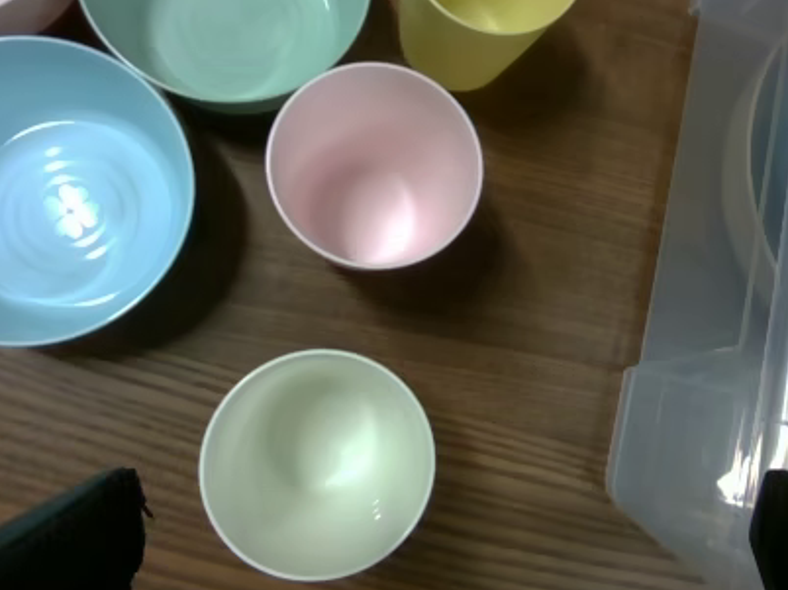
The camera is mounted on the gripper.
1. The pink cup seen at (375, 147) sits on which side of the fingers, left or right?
Left
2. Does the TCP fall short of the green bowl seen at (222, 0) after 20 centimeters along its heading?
Yes
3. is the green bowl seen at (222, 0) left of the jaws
Yes
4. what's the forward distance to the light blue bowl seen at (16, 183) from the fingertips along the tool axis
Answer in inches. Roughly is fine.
Around 8 inches
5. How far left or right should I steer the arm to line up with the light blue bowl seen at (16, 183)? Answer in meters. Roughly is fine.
Left: 0.19 meters
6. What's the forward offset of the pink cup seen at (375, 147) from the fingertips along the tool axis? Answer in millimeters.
Around 216 millimeters
